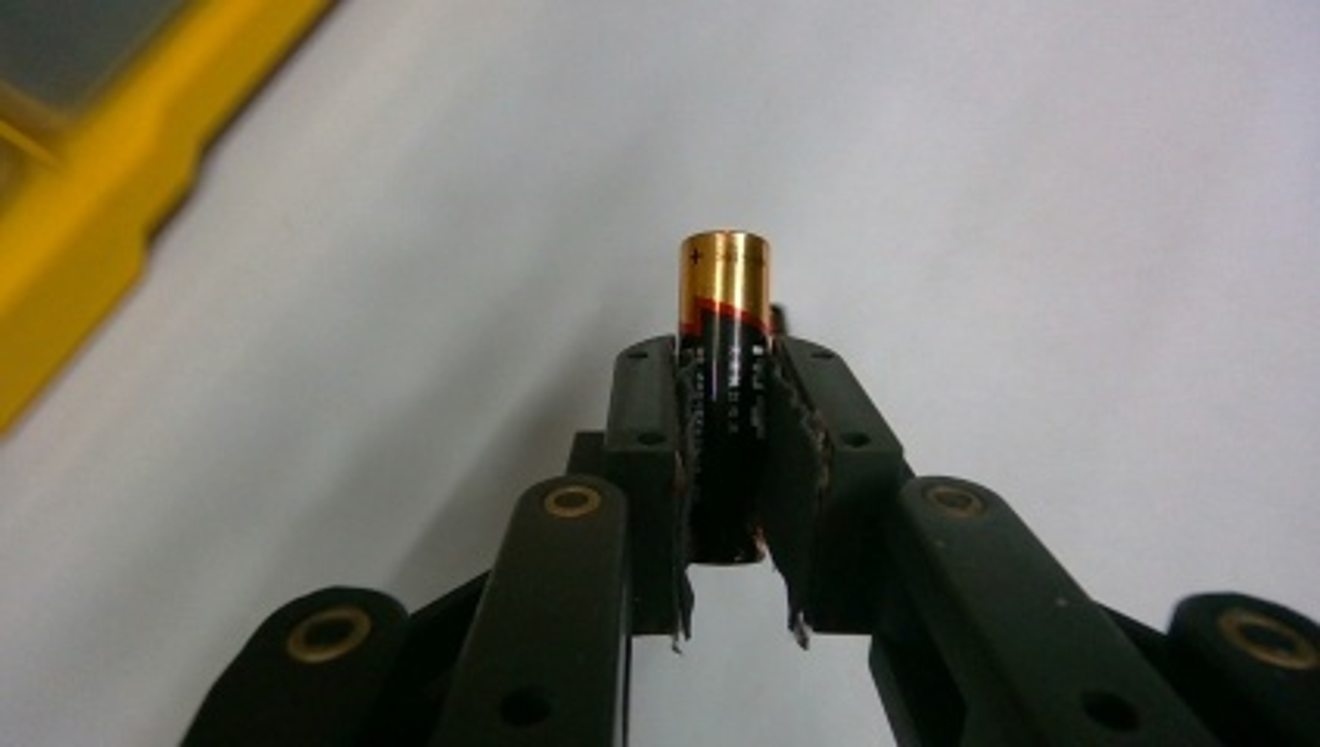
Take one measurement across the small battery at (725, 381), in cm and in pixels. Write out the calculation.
Physical size ≈ 4.3 cm
Endpoints: (725, 231), (725, 561)
Apparent size = 561 - 231 = 330 px
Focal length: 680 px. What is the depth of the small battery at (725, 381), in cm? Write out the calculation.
Distance from the camera = focal length × physical size / apparent size = 680 × 4.3 / 330 = 8.9 cm
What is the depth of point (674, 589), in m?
0.08
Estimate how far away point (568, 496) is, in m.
0.07
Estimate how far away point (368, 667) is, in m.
0.05
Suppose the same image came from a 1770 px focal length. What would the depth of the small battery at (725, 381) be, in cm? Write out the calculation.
Distance from the camera = focal length × physical size / apparent size = 1770 × 4.3 / 330 = 23.1 cm
